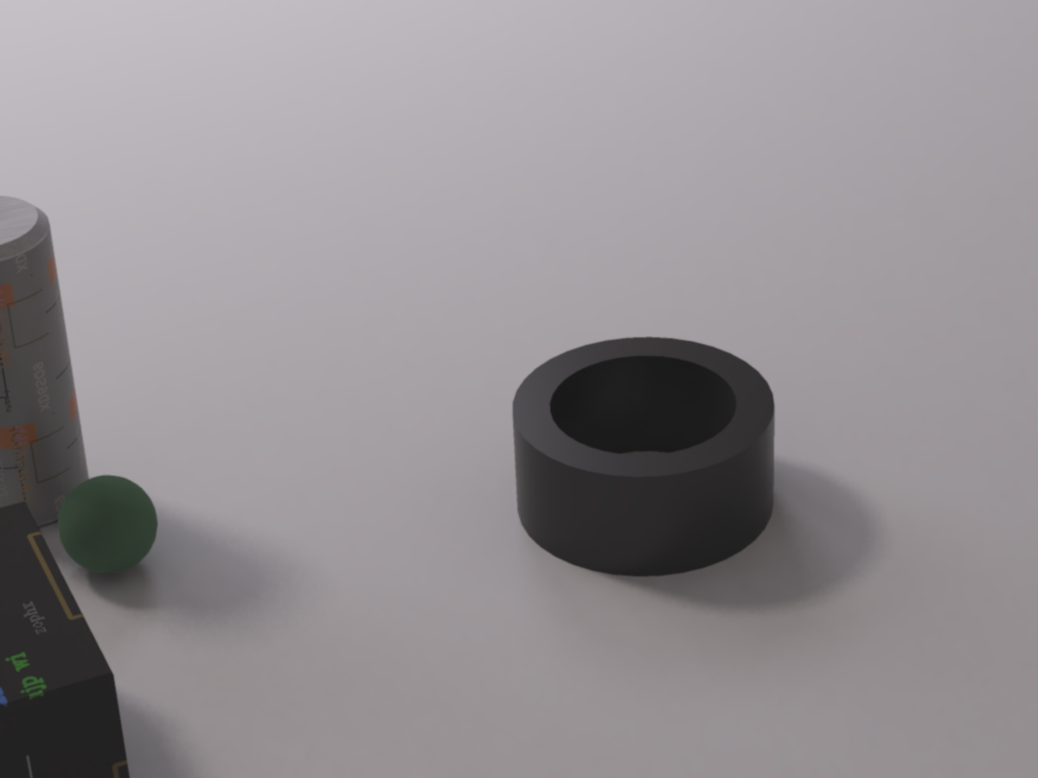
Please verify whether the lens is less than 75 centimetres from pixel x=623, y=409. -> no
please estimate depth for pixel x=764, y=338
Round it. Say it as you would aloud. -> one hundred twenty-two centimetres
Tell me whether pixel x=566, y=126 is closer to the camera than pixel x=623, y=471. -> no
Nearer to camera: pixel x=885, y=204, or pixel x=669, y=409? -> pixel x=669, y=409
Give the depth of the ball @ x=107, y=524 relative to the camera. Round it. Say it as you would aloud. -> one hundred six centimetres
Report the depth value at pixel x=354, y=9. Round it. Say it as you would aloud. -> one hundred fifty-five centimetres
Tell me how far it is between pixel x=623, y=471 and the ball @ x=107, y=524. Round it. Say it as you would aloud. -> twenty-one centimetres
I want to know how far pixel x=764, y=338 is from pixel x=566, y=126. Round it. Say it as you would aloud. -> twenty-four centimetres
